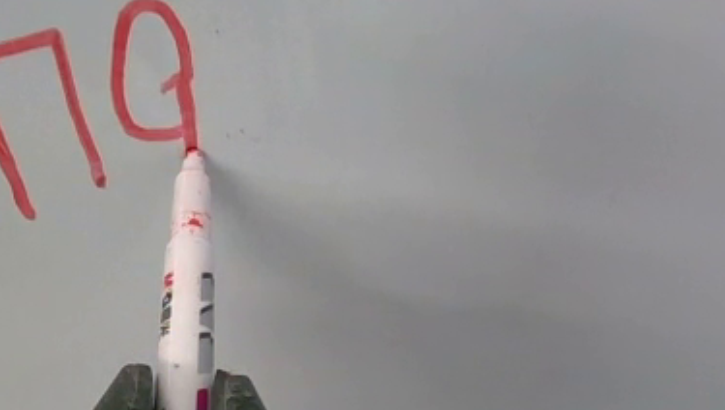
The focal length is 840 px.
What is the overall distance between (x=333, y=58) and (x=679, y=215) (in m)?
0.113

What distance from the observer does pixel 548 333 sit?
25.7cm

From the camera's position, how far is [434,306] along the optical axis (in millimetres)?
237

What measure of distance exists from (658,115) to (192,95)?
11.4 cm

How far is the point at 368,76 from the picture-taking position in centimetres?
19.0

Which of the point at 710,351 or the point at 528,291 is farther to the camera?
the point at 710,351

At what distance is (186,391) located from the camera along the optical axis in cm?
12.8

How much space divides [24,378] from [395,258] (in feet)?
0.340

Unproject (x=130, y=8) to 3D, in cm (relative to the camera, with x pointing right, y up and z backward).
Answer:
(-4.6, 3.9, -16.5)

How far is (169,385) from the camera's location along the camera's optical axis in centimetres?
13.0

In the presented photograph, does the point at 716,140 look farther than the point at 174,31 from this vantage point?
Yes

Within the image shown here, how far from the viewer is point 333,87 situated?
189 millimetres

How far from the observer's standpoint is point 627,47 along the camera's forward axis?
0.205 metres

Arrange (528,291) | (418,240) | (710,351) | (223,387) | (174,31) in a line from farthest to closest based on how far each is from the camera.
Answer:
(710,351)
(528,291)
(418,240)
(174,31)
(223,387)

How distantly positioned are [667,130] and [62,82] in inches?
5.76

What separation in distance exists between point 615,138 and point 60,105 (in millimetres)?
133

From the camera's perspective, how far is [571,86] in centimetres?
20.7

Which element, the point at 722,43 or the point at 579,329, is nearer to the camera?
the point at 722,43

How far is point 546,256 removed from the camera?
0.779ft

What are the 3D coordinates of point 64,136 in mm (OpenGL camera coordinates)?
(-64, 15, -176)

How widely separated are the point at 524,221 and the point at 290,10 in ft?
0.289

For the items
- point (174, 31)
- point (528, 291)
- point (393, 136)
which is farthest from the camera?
point (528, 291)

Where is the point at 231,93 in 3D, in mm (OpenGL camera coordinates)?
(-29, 24, -182)
